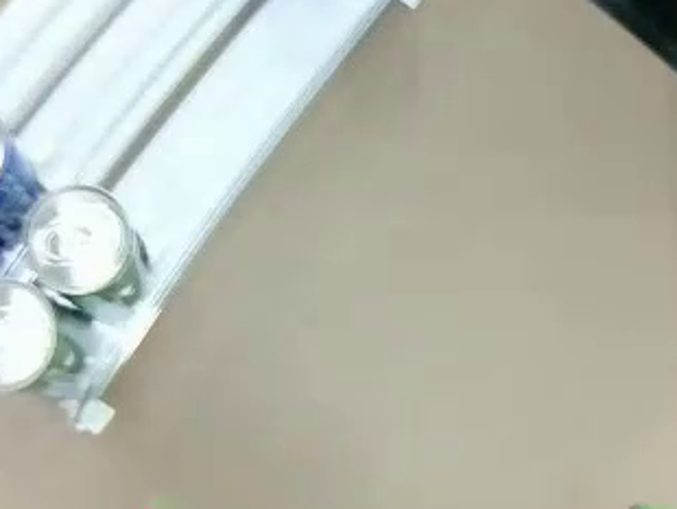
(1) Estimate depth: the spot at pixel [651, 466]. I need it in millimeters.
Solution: Its depth is about 525 mm.
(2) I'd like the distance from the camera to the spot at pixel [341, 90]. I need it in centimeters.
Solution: 53.2 cm.
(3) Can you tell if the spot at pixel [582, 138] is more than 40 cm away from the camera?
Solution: yes
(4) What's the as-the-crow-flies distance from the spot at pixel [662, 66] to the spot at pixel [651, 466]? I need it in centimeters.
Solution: 31.1 cm
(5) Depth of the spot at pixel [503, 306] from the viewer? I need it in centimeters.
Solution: Somewhere near 52.5 cm.
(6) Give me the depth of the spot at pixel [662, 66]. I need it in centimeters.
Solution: Approximately 57.8 cm.
